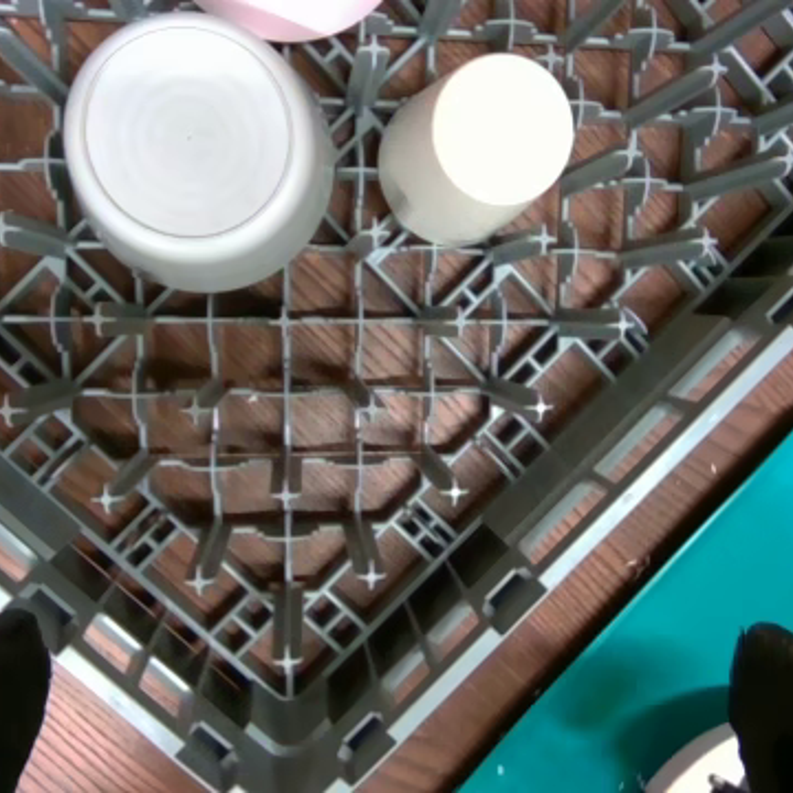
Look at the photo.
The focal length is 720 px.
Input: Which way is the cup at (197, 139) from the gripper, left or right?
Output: Pretty sure it's left.
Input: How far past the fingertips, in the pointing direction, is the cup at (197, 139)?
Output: Around 0.226 meters to go.
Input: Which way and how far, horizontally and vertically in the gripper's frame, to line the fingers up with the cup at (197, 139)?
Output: Go 0.076 meters to the left and 0.040 meters up.
